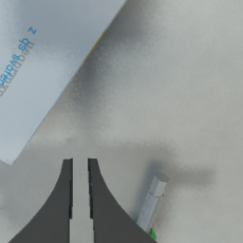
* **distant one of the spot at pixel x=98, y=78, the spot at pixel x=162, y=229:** The spot at pixel x=162, y=229.
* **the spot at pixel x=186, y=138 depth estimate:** 20.5 centimeters.
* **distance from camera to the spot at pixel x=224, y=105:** 19.7 centimeters.
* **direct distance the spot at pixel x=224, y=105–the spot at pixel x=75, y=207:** 9.7 centimeters.
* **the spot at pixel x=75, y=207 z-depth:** 22.3 centimeters.
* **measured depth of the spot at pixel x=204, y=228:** 23.8 centimeters.
